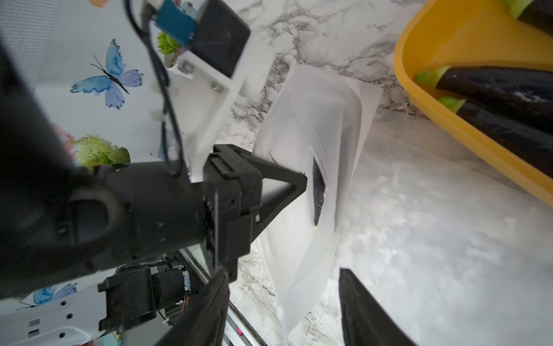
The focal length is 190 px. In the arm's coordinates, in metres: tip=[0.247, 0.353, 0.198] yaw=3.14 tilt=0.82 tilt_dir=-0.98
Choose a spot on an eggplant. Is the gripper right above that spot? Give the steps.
Eggplant: at (505, 97)
Where the gripper would land: (353, 238)
Gap right in the picture ≈ 0.147 m
Gap up in the picture ≈ 0.128 m
Picture right, in the arm's axes = (cos(yaw), sin(yaw)) = (cos(3.14), sin(3.14)) = (-1.000, 0.002)
Picture up, in the arm's axes = (-sin(yaw), cos(yaw)) = (-0.002, -1.000)
Move = gap right * picture right + gap up * picture up = 0.147 * (-1.000, 0.002) + 0.128 * (-0.002, -1.000) = (-0.147, -0.128) m
New position = tip + move = (0.247, 0.353) + (-0.147, -0.128) = (0.100, 0.225) m
Distance to move = sqrt((-0.147)^2 + (-0.128)^2) = 0.195 m
Lined up (within 0.02 m)? 0.195 >= 0.02, so no
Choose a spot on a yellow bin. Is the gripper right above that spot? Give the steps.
Yellow bin: at (469, 33)
Where the gripper would land: (353, 238)
Gap right in the picture ≈ 0.142 m
Gap up in the picture ≈ 0.220 m
Picture right, in the arm's axes = (cos(yaw), sin(yaw)) = (cos(3.14), sin(3.14)) = (-1.000, 0.002)
Picture up, in the arm's axes = (-sin(yaw), cos(yaw)) = (-0.002, -1.000)
Move = gap right * picture right + gap up * picture up = 0.142 * (-1.000, 0.002) + 0.220 * (-0.002, -1.000) = (-0.142, -0.220) m
New position = tip + move = (0.247, 0.353) + (-0.142, -0.220) = (0.105, 0.133) m
Distance to move = sqrt((-0.142)^2 + (-0.220)^2) = 0.262 m
Lined up (within 0.02 m)? 0.262 >= 0.02, so no
